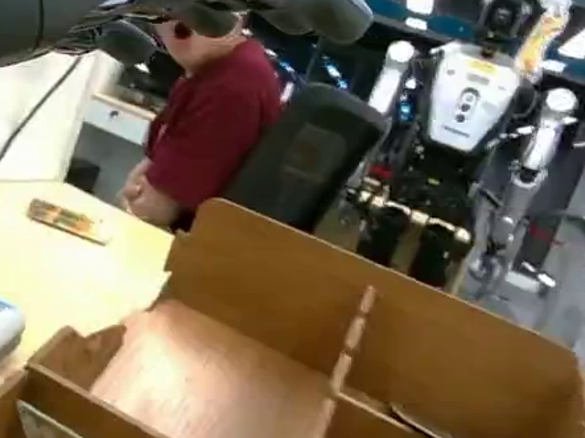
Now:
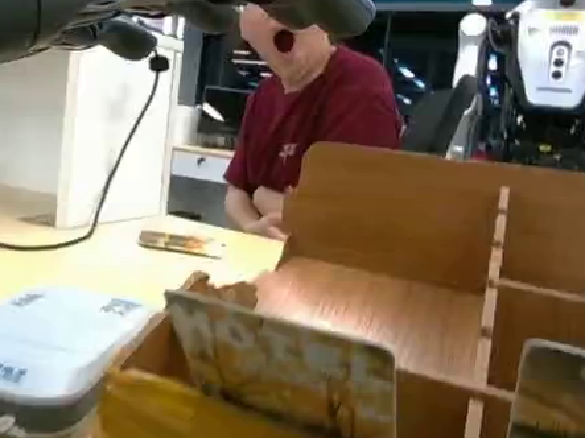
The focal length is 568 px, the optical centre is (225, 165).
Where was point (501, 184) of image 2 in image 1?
[368, 282]
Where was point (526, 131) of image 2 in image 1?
[422, 162]
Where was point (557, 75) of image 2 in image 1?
[461, 119]
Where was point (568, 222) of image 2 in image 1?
[416, 329]
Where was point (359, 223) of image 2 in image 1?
[237, 283]
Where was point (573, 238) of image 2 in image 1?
[417, 343]
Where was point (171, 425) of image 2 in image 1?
out of view
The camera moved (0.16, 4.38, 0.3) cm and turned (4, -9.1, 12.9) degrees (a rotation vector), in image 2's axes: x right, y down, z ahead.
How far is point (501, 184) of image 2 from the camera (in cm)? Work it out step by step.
Match in image 1: (368, 282)
Lens distortion: small
With the camera's turn undone = (368, 282) rotated by (-4, 9.1, -12.9) degrees = (501, 284)
Disparity in y = 284 - 184 = 100 px
Pixels from centre = 284 - 165 = 119 px
Depth = (focal length * move down - pixels from centre * move ahead) / disparity = (568 * 4.38 - 119 * 0.3) / 100 = (2487.84 - 35.7) / 100 = 2452.14 / 100 = 24.5 cm
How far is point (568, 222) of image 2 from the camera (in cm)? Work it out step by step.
Match in image 1: (416, 329)
Lens distortion: small
With the camera's turn undone = (416, 329) rotated by (-4, 9.1, -12.9) degrees = (569, 324)
Disparity in y = 324 - 222 = 102 px
Pixels from centre = 324 - 165 = 159 px
Depth = (focal length * move down - pixels from centre * move ahead) / disparity = (568 * 4.38 - 159 * 0.3) / 102 = (2487.84 - 47.7) / 102 = 2440.14 / 102 = 23.9 cm
